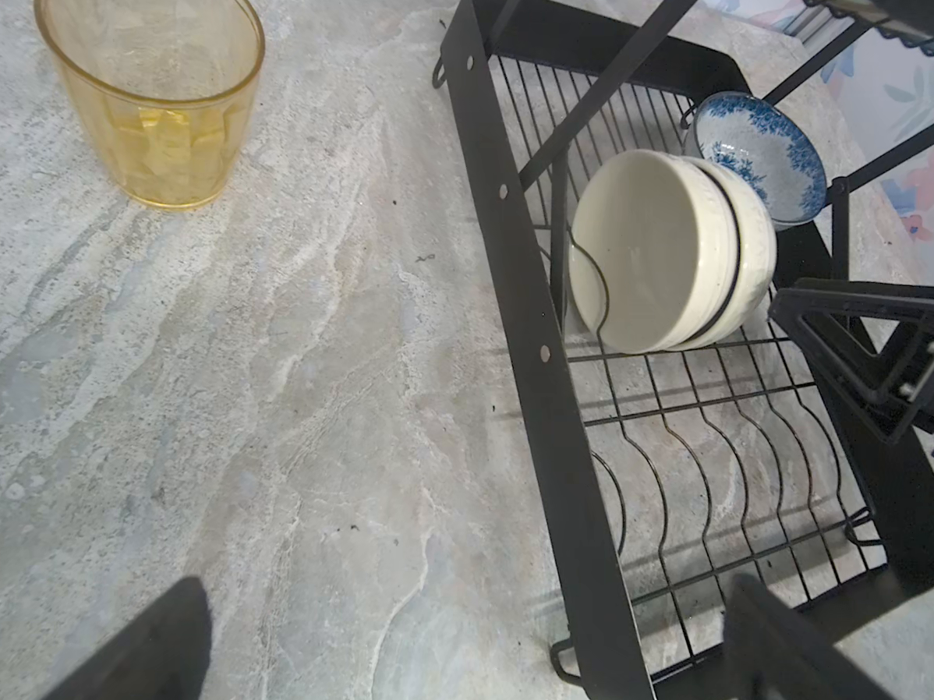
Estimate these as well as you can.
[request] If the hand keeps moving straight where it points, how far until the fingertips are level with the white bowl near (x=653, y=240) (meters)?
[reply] 0.228 m from the fingertips.
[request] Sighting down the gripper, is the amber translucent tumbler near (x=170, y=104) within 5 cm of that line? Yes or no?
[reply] no
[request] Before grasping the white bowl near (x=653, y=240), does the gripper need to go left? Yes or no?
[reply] no
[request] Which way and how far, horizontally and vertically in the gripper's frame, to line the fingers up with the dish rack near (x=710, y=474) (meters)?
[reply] Move the gripper 0.172 m to the right and 0.175 m down.
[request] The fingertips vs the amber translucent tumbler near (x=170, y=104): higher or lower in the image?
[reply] In the image, the fingertips appear lower than the amber translucent tumbler near (x=170, y=104).
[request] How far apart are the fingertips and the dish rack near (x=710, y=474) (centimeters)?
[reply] Around 32.4 cm, I'd say.
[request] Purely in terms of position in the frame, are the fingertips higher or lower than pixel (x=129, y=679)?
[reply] The fingertips are higher in the frame.
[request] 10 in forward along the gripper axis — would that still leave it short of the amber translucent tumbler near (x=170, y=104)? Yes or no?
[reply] no
